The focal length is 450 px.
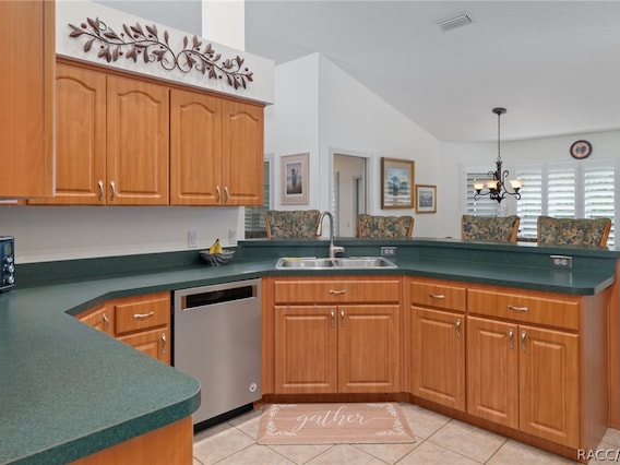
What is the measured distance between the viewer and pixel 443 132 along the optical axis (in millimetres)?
7264

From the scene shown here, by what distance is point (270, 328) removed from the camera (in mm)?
2844

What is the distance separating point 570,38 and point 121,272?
4.54 m

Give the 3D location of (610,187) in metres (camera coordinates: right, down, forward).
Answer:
(4.35, -0.66, 6.40)

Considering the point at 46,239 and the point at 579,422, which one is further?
the point at 46,239

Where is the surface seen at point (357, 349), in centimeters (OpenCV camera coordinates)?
(30, 75, 285)

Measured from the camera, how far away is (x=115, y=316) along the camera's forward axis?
7.23 feet

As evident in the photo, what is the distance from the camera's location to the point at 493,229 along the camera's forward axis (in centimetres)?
432

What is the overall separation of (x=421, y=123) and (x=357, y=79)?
163 centimetres

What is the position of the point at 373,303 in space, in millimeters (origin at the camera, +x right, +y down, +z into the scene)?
(409, 457, 2844)

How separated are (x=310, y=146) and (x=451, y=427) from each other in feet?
11.9

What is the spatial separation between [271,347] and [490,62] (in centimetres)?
411

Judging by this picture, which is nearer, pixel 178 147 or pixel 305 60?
pixel 178 147

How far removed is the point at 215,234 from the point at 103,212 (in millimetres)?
828

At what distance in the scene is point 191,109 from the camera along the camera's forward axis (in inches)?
111

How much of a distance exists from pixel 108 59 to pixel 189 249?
4.37 ft

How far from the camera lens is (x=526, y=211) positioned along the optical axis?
724 cm

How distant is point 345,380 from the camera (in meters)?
2.85

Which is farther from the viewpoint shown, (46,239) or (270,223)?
(270,223)

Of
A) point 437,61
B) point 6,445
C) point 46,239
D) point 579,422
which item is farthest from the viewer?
point 437,61

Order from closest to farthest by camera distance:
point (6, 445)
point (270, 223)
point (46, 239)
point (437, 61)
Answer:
point (6, 445)
point (46, 239)
point (270, 223)
point (437, 61)

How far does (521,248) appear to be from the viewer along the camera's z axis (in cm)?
290

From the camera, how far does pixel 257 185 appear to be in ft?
10.5
